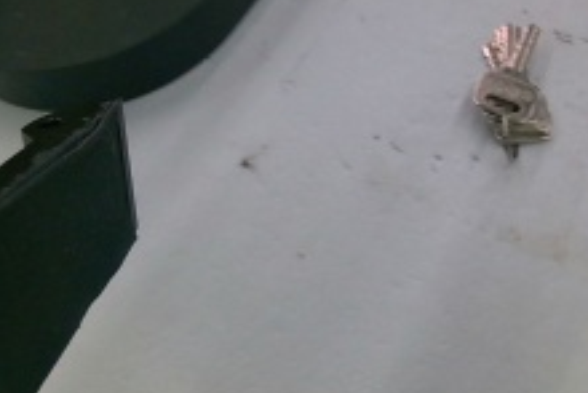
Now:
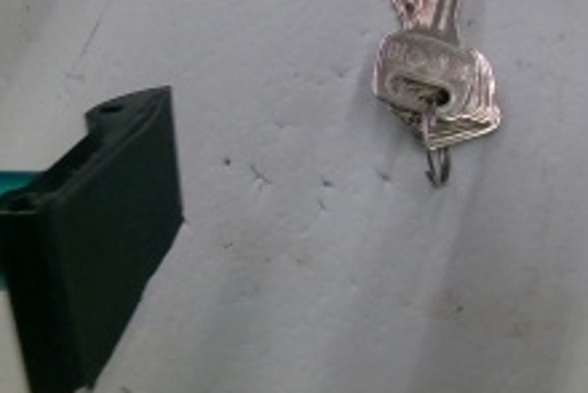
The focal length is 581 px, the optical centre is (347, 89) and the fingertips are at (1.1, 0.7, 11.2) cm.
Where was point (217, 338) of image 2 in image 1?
[361, 234]
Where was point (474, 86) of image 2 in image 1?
[537, 107]
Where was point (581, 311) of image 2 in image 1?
out of view
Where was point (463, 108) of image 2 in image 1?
[529, 117]
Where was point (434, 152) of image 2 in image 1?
[508, 146]
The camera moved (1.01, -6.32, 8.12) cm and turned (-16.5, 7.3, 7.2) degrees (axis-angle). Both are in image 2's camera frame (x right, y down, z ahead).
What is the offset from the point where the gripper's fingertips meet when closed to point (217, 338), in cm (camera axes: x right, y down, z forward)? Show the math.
In image 1: (361, 234)
Lens distortion: small
Without the rotation = (361, 234) rotated by (16.5, -7.3, -7.2) degrees = (294, 66)
Disparity in y = 66 - 338 = -272 px
Pixels from centre = 66 - 89 = -23 px
Depth = (focal length * move down - pixels from centre * move ahead) / disparity = (581 * (-6.32) - (-23) * 8.12) / (-272) = (-3671.92 - (-186.76)) / (-272) = -3485.16 / (-272) = 12.8 cm
Right of the camera = (x - centre x) * depth / focal length = (217 - 347) * 12.8 / 581 = -2.9 cm
Down from the camera = (y - centre y) * depth / focal length = (338 - 89) * 12.8 / 581 = 5.5 cm
From the fingertips = (right, down, depth) - fingertips = (-2.9, 5.5, 12.8) - (1.1, 0.7, 11.2) = (-4.0, 4.8, 1.6) cm
Would the fingertips close on that exact spot? no
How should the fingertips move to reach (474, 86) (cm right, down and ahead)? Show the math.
In image 1: (537, 107)
Lens distortion: small
Without the rotation = (537, 107) rotated by (16.5, -7.3, -7.2) degrees = (453, -81)
Disparity in y = -81 - 86 = -167 px
Pixels from centre = -81 - 89 = -170 px
Depth = (focal length * move down - pixels from centre * move ahead) / disparity = (581 * (-6.32) - (-170) * 8.12) / (-167) = (-3671.92 - (-1380.4)) / (-167) = -2291.52 / (-167) = 13.7 cm
Right of the camera = (x - centre x) * depth / focal length = (474 - 347) * 13.7 / 581 = 3.0 cm
Down from the camera = (y - centre y) * depth / focal length = (86 - 89) * 13.7 / 581 = -0.1 cm
From the fingertips = (right, down, depth) - fingertips = (3.0, -0.1, 13.7) - (1.1, 0.7, 11.2) = (1.9, -0.8, 2.5) cm
Would the fingertips close on that exact spot? no
